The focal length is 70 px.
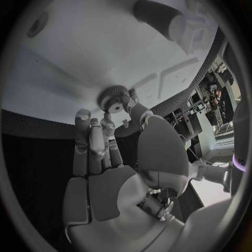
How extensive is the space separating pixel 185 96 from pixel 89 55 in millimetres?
469

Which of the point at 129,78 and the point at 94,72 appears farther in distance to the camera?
the point at 129,78

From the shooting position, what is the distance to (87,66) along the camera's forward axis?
6.0 cm

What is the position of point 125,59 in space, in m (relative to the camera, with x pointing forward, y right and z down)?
(0.072, 0.002, -0.064)

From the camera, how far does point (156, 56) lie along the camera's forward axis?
0.258ft

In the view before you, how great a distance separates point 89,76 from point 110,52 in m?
0.033

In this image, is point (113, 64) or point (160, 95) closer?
point (113, 64)

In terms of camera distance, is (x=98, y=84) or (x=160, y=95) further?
(x=160, y=95)

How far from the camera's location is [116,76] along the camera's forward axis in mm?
93

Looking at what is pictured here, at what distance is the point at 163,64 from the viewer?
0.095 m

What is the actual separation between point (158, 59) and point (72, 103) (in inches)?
6.05

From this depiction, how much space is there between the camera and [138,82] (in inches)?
4.80

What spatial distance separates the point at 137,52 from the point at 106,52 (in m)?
0.038

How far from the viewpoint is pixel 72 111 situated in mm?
119

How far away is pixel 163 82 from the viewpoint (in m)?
0.138

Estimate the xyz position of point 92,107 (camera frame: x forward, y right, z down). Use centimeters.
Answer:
(13.8, -6.5, -3.1)

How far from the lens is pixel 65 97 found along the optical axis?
0.085m

